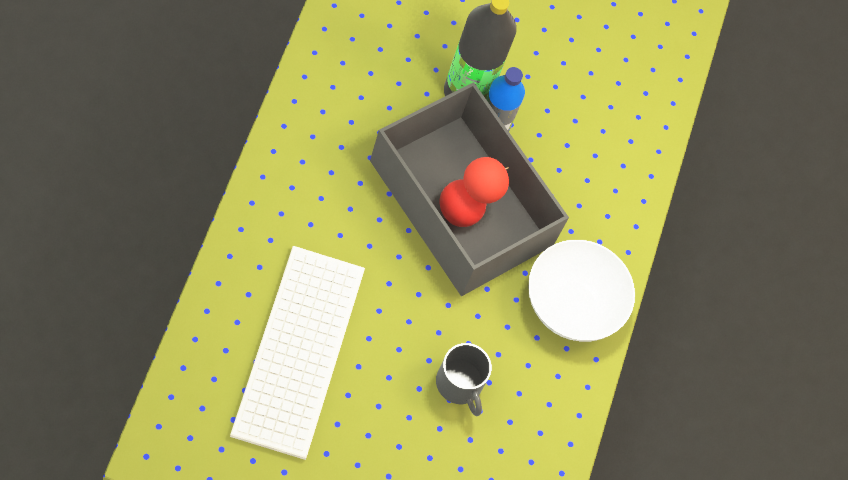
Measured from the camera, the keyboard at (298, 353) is 2.96 m away.
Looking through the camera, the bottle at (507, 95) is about 3.07 m away.
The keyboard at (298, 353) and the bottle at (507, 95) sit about 0.58 m from each other.
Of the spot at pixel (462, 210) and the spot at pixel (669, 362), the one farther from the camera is the spot at pixel (669, 362).
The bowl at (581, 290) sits 3.10 m from the camera.
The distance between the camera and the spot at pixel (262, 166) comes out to 3.10 m.
